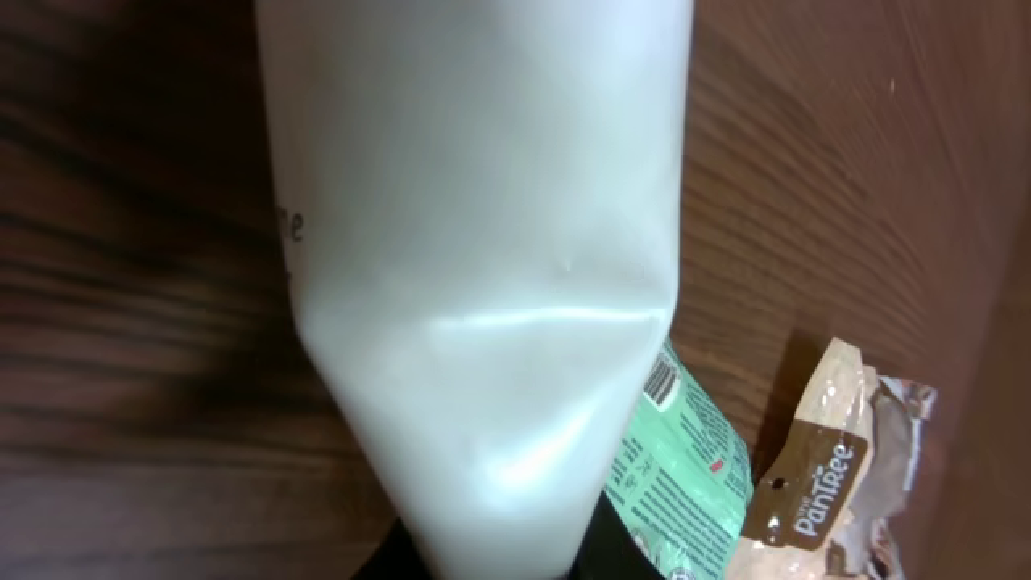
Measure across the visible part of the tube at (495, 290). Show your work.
Actual span ≈ 5.1 cm
Endpoints: (290, 290), (677, 290)
Span in the image = 677 − 290 = 387 px
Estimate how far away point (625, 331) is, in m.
0.068
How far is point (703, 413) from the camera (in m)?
0.189
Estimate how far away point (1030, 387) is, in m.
0.518
